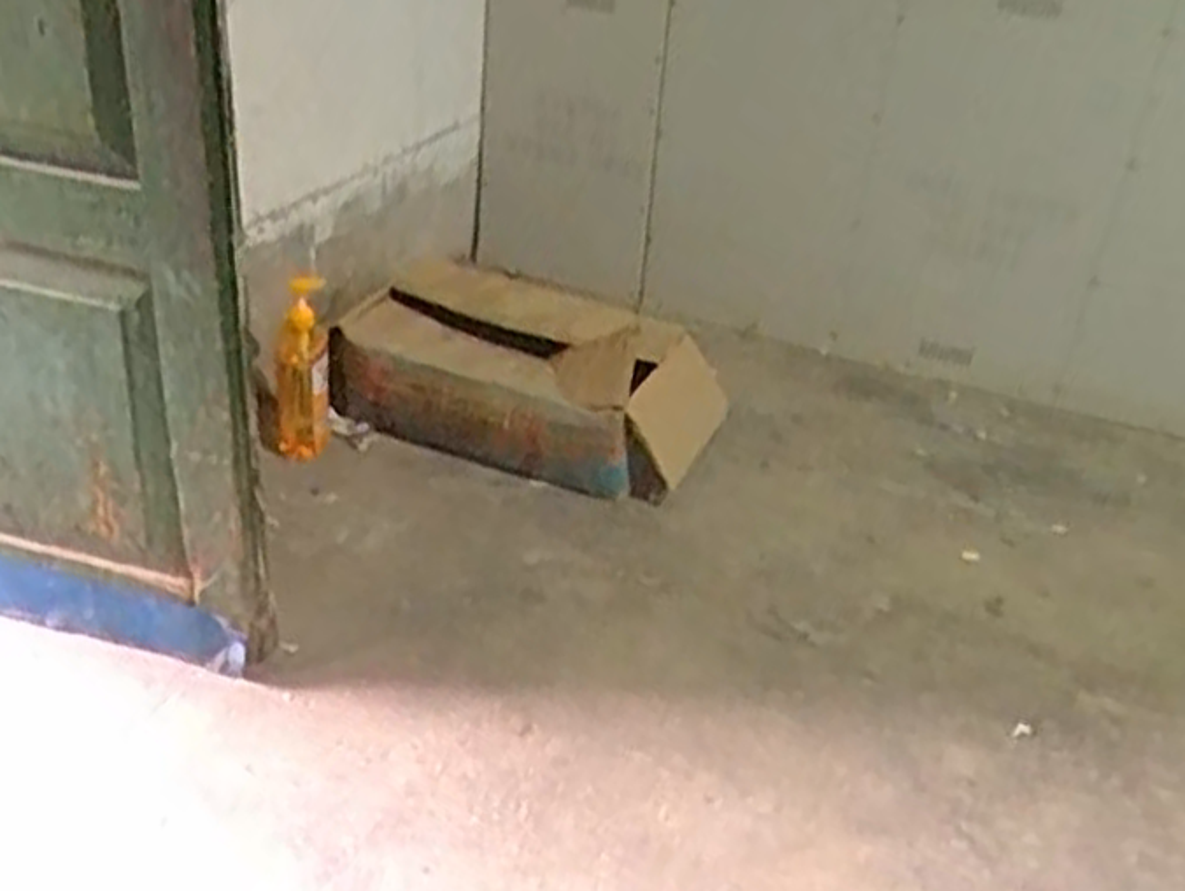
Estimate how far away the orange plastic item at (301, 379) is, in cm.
175.5
